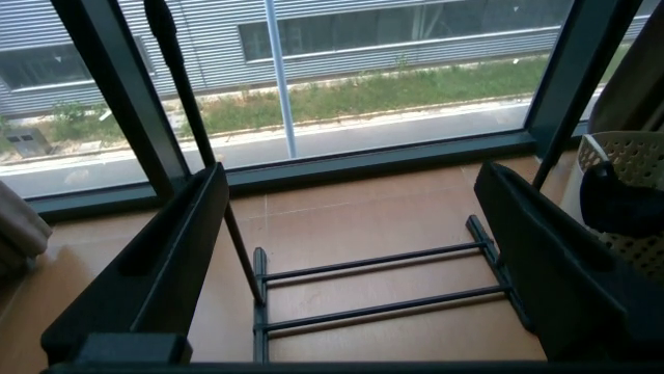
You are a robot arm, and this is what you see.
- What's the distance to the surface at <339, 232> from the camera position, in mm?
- 1148 millimeters.
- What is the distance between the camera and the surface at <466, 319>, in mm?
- 922 millimeters.
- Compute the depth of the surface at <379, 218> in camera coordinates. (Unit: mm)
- 1186 millimeters.
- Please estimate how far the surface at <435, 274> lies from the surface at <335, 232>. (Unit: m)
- 0.342 meters.
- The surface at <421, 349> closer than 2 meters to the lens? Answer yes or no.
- Yes.
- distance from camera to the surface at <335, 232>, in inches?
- 45.2 inches.
